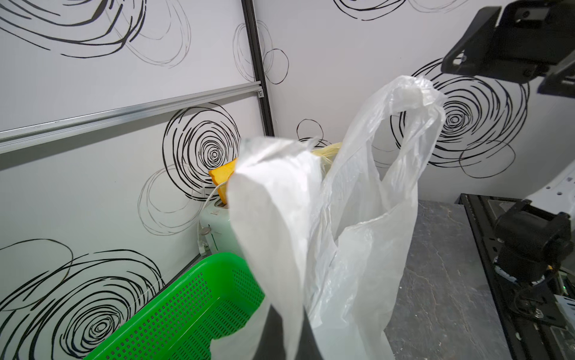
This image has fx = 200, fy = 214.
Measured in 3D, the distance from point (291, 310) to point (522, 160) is 84.8 centimetres.
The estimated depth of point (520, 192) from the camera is 60.3 centimetres.
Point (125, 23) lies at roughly 45.7 centimetres from the camera.
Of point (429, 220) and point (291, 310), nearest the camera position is point (291, 310).
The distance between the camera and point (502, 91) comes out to 53.7 centimetres.
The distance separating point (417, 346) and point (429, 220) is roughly 36.1 centimetres.
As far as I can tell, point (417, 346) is 34.9 centimetres from the camera.
